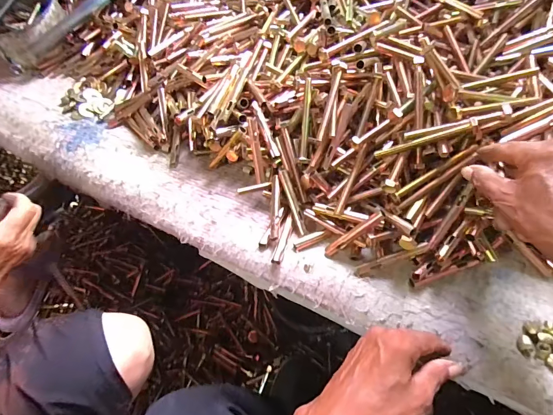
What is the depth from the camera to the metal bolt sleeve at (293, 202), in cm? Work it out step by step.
Edges: (281, 169), (304, 233)
Physical span across the line of sight ~ 8.6 cm
Span in pixels = sqrt((304 - 281)**2 + (233 - 169)**2) = 68 px
Focal length ~ 350 px
Distance = focal length * physical span / span in pixels = 350 * 8.6 / 68 = 44.3 cm
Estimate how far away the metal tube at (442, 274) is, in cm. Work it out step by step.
Edges: (410, 284), (480, 262)
Physical span across the line of sight ~ 8.3 cm
Span in pixels = sqrt((480 - 410)**2 + (284 - 262)**2) = 73 px
Distance = focal length * physical span / span in pixels = 350 * 8.3 / 73 = 39.8 cm
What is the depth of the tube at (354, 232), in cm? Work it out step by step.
Edges: (325, 254), (382, 214)
Physical span across the line of sight ~ 8.1 cm
Span in pixels = sqrt((382 - 325)**2 + (254 - 214)**2) = 70 px
Distance = focal length * physical span / span in pixels = 350 * 8.1 / 70 = 40.5 cm
